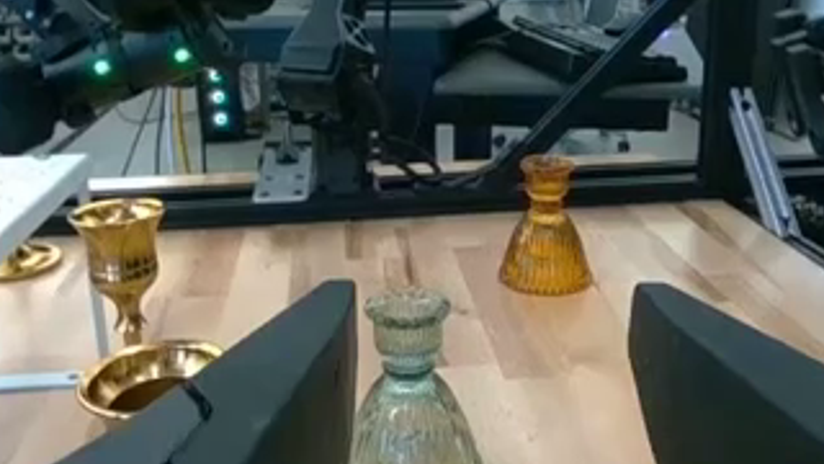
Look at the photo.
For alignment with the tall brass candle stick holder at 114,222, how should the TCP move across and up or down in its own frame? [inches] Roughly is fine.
5 inches to the left, 3 inches down
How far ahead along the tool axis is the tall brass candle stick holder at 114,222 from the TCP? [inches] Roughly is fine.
9 inches
